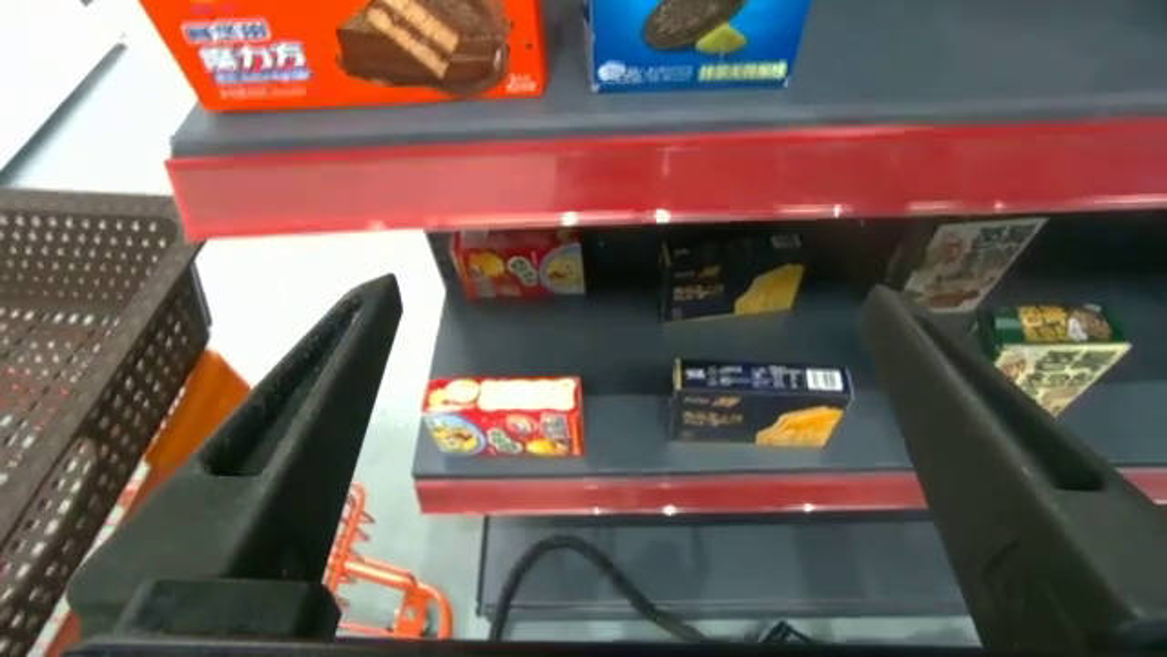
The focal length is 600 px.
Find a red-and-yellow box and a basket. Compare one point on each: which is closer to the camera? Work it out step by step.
Red-and-yellow box: at (487, 417), depth ≈ 56.9 cm
Basket: at (103, 309), depth ≈ 39.6 cm
Depths: 39.6 < 56.9
Closer to the camera: basket
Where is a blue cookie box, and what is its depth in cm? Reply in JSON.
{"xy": [629, 66], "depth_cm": 27.1}
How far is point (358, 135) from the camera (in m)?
0.27
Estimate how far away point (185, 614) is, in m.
0.06
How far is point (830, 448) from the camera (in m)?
0.63
